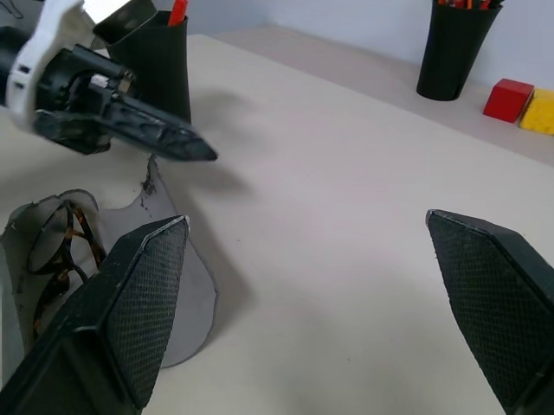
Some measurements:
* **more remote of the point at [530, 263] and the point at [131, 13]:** the point at [131, 13]
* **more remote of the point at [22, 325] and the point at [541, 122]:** the point at [541, 122]
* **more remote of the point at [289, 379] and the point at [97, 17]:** the point at [97, 17]
